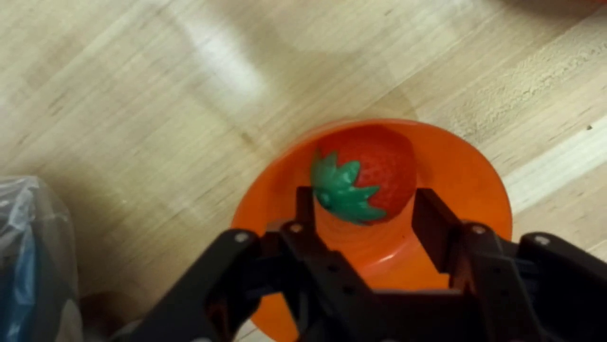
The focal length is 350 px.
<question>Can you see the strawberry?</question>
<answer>Yep</answer>
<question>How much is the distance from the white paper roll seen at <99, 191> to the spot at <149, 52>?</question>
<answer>Can't see any white paper roll</answer>
